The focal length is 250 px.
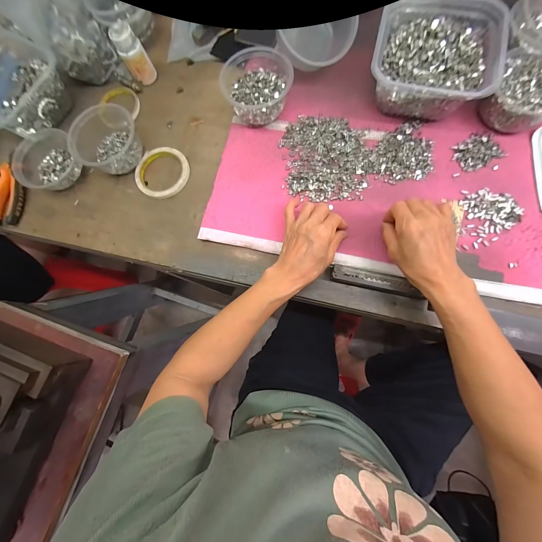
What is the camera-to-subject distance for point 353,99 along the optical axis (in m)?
0.435

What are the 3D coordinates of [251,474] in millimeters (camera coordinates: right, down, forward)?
(-18, 186, 227)

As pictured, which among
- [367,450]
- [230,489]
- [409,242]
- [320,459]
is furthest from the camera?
[367,450]

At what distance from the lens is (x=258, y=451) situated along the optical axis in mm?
260

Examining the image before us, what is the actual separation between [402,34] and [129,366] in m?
0.734

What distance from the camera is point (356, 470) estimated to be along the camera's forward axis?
265mm

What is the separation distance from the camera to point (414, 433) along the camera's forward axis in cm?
47.9

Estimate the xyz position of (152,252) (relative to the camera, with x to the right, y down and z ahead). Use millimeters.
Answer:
(-203, -32, 425)

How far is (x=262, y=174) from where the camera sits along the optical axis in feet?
1.407

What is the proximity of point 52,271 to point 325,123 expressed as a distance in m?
1.242

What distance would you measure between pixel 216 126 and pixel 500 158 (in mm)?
475

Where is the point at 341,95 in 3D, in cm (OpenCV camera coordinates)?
(12.4, -30.9, 43.9)

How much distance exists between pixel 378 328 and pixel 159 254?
89.6 cm

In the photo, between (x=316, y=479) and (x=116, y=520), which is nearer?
(x=116, y=520)

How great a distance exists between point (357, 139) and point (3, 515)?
804 mm

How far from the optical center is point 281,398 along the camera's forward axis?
1.461 feet

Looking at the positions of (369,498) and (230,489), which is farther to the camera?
(369,498)

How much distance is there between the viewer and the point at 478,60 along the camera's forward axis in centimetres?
36.9

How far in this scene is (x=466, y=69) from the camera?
0.371 m

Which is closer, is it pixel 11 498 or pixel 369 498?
pixel 369 498

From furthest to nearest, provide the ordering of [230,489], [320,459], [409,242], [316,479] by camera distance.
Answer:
[409,242]
[320,459]
[316,479]
[230,489]

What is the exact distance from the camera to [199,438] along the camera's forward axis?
254mm

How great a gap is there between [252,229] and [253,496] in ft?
1.080
